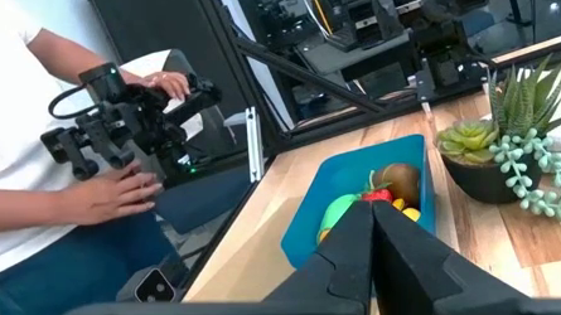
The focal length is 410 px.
How much distance separates the camera from the spot at (x=381, y=11)? Use cm. Use a full sentence. -> The depth at the spot at (x=381, y=11) is 54.3 cm.
Seen from the camera, which is farther off, the spot at (x=139, y=8) or the spot at (x=349, y=213)? Use a full sentence. -> Ranking the spot at (x=139, y=8) and the spot at (x=349, y=213) by depth, the farther comes out as the spot at (x=139, y=8).
How much distance lies between the spot at (x=165, y=269) and the spot at (x=178, y=15), point to point? Use cm. Use a full sentence. -> The estimated distance from the spot at (x=178, y=15) to the spot at (x=165, y=269) is 349.8 cm.
Camera-to-spot at (x=409, y=258) range? Use cm. Use a full sentence. -> The camera sees the spot at (x=409, y=258) at a depth of 6.9 cm.
Depth reading at the spot at (x=300, y=146)? Use cm. Use a full sentence. -> Seen from the camera, the spot at (x=300, y=146) lies at a depth of 82.6 cm.
Less than 500 cm between the lens and the spot at (x=178, y=15)? Reply YES or NO. -> YES
